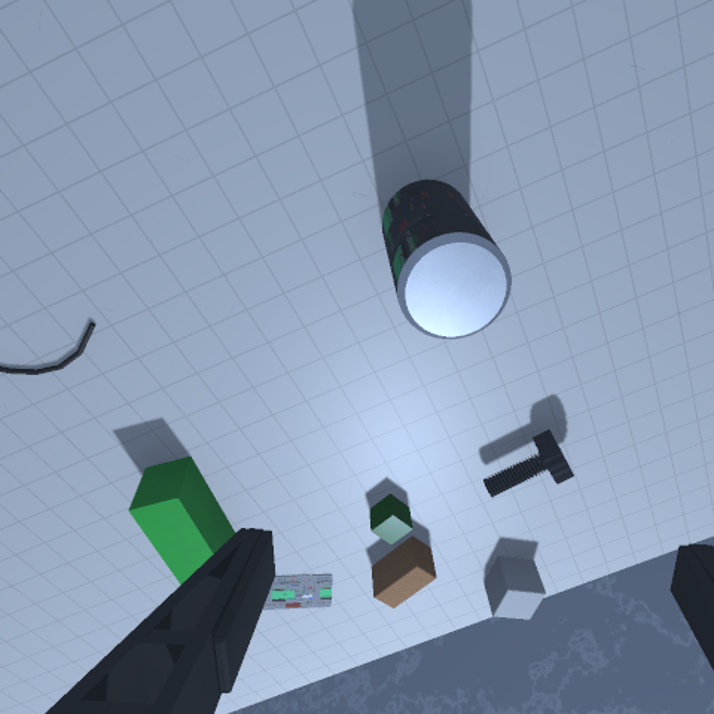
Question: Is the block seen at (x=180, y=515) less than 7.7 in from the gripper's fingertips?
Answer: No

Question: Estimate the left/right move needed to align the gripper with the bolt. I need it in inches. Leave out the unit. Use signs: + is right.
Answer: 3.3

Question: Report the can's offset above or below the gripper's aim line in the gripper's frame. I need it in inches. Leave out the unit. Use signs: + is up.
Answer: 0.8

Question: Camera view: the block seen at (x=390, y=519) left or right of the gripper?
Answer: left

Question: What's the remaining forward stroke to the can in inches? Leave out the unit.
Answer: 8.8

Question: How far is the bolt beyond where the jaws currently end, along the gripper axis in inches? Leave out the unit.
Answer: 15.0

Question: Camera distance of the block seen at (x=390, y=519) in inches? Leave out the unit.
Answer: 21.5

